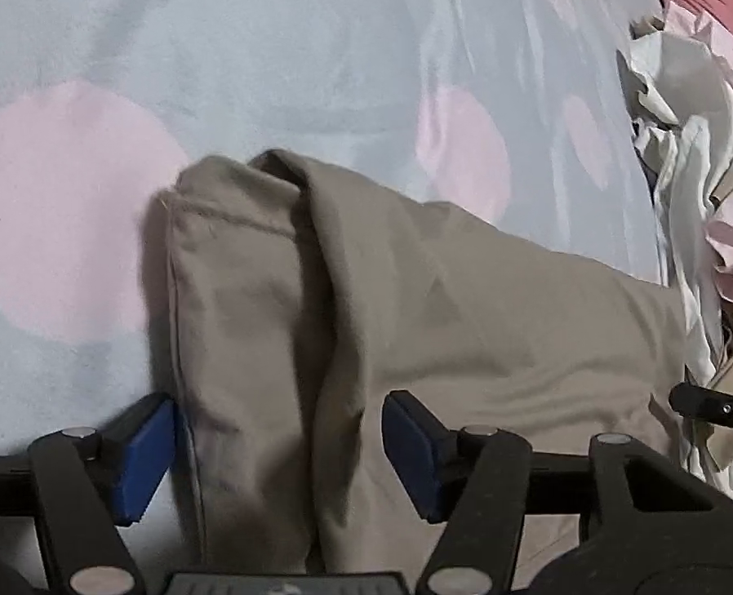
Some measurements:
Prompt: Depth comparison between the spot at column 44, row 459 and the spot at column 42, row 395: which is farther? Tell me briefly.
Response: the spot at column 42, row 395

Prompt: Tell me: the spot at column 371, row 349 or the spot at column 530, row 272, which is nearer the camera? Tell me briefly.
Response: The nearer one is the spot at column 371, row 349.

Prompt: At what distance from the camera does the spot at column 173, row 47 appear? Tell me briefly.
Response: It's about 16.9 centimeters away.

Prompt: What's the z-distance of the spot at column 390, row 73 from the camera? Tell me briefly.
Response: The camera is 24.9 centimeters from the spot at column 390, row 73.

